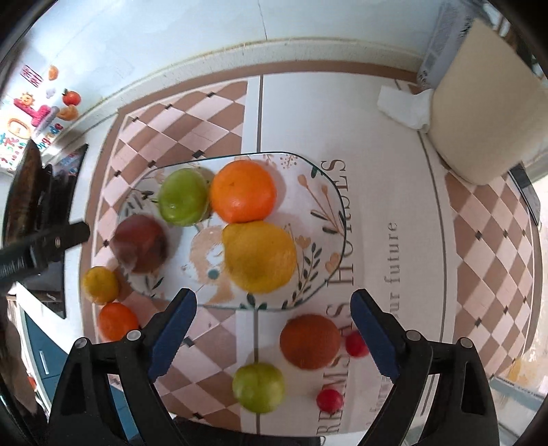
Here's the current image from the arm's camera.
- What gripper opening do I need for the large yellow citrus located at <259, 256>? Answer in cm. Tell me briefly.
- About 5.7 cm, judging by the image.
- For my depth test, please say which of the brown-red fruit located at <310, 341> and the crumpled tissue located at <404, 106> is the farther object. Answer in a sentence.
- The crumpled tissue lies farther out.
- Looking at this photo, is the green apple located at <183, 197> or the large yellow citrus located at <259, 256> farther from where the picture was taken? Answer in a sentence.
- It's the green apple.
